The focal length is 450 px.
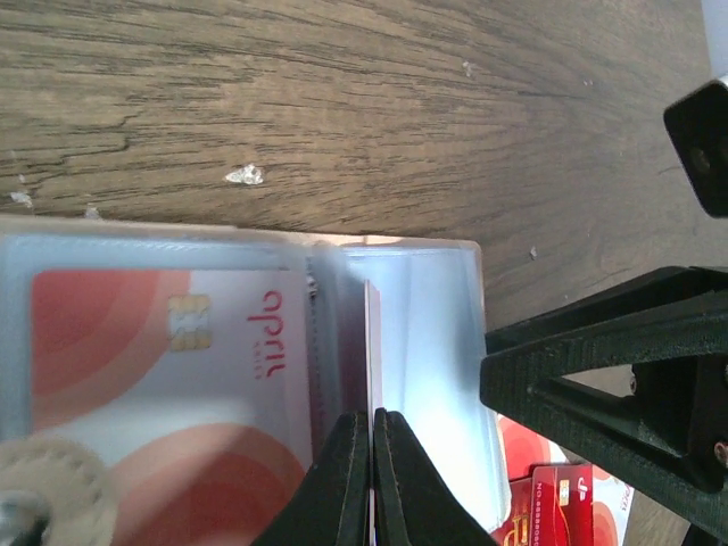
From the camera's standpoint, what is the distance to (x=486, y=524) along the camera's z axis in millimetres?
157

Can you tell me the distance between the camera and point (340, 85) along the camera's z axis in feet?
0.457

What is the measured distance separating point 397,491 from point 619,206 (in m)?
0.275

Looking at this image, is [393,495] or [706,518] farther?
[706,518]

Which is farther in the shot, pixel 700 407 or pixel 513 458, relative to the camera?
pixel 513 458

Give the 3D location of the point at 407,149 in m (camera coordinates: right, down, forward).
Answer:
(0.014, -0.045, 0.157)

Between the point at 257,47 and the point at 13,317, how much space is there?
88 millimetres

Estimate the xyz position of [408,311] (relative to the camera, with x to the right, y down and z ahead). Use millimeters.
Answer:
(13, 11, 145)

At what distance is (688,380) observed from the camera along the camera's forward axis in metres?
0.143

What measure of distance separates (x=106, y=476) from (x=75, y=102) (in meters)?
0.076

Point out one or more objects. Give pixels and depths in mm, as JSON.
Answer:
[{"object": "bench", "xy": [341, 91], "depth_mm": 139}, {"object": "open card holder", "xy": [437, 341], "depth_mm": 151}]

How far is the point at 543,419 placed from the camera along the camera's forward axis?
5.17 inches

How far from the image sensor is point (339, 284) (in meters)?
0.128

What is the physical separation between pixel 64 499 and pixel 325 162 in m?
0.101

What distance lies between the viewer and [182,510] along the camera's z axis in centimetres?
9.6

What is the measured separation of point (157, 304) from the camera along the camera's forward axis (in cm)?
9.7

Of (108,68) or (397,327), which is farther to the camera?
(397,327)

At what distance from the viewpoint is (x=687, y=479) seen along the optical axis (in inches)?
4.57
